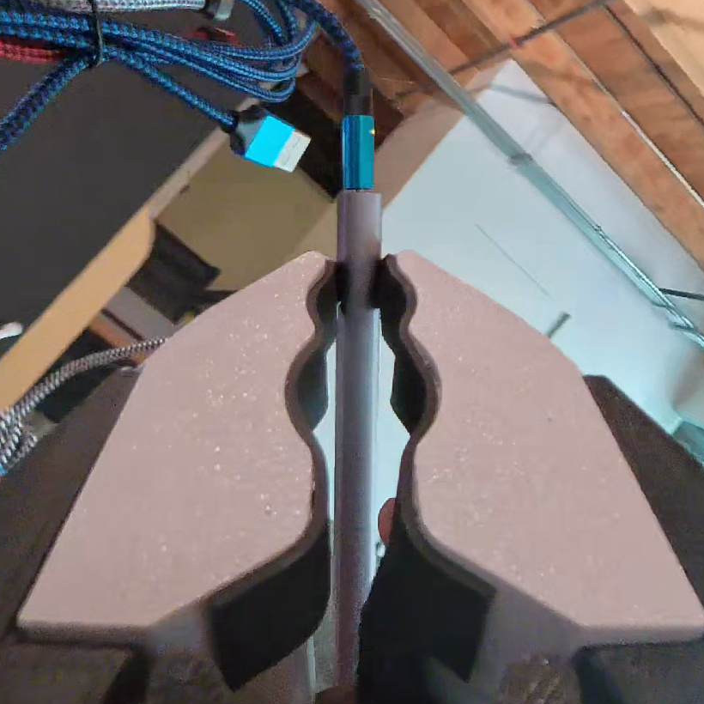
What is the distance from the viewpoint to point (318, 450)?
0.09 metres

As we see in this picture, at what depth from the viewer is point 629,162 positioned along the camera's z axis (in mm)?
4553

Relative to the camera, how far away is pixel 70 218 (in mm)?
547

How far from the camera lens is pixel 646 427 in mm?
87

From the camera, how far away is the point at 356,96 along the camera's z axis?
13.1cm

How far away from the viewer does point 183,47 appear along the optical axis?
174 mm

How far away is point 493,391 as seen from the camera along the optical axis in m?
0.09

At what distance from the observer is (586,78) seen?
4.34 m

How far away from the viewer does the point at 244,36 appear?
0.67 metres
